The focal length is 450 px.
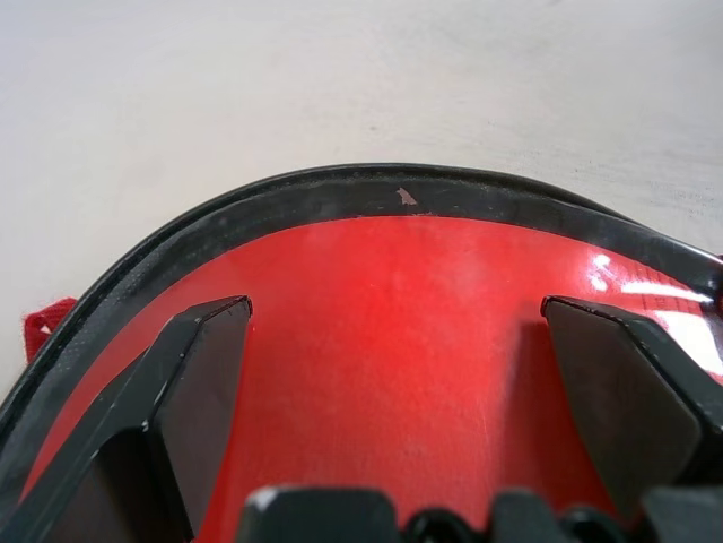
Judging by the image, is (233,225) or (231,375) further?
(233,225)

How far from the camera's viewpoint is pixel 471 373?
10.0 cm

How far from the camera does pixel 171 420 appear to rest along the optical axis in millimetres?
61

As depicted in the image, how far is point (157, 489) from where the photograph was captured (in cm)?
6.1

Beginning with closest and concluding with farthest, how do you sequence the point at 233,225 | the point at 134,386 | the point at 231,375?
the point at 134,386, the point at 231,375, the point at 233,225

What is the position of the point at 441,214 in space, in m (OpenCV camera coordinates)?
(0.022, -0.016, 0.126)

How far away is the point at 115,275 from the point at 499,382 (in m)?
0.103

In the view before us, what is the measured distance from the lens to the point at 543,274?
11.4cm

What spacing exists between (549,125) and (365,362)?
0.399ft

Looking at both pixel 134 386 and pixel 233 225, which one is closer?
pixel 134 386

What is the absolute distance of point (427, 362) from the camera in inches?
4.00

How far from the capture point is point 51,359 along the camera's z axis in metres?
0.106

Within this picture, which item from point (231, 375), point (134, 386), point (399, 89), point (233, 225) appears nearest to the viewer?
point (134, 386)

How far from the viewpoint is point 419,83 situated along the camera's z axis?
0.604ft

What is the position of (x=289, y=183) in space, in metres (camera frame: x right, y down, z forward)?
(-0.022, -0.027, 0.137)

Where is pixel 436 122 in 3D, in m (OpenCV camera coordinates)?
(0.029, -0.058, 0.172)

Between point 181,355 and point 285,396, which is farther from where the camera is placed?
point 285,396

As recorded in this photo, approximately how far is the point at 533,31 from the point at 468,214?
0.406 feet

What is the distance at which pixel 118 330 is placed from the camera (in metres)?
0.110

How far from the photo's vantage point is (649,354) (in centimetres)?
6.9

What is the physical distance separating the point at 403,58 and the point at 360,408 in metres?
0.157

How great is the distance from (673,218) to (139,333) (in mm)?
163

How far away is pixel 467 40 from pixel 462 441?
17.5cm
